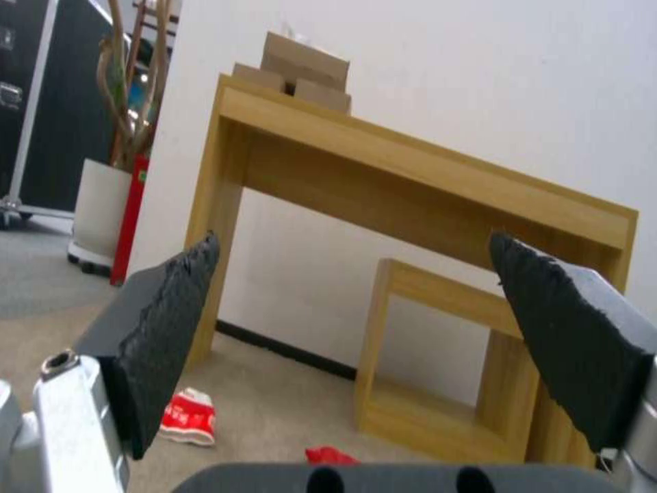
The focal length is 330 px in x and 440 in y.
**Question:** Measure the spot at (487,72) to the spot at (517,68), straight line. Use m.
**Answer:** Looks like 0.149m.

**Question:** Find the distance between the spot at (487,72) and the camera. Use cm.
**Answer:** Estimated at 165.5cm.

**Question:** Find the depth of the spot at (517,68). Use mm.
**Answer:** Around 1651mm.

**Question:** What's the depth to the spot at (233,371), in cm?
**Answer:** About 128.5cm from the camera.

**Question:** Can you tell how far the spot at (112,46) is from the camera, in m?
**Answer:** I'd say 1.866m.

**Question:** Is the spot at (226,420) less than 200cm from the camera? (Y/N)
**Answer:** Y

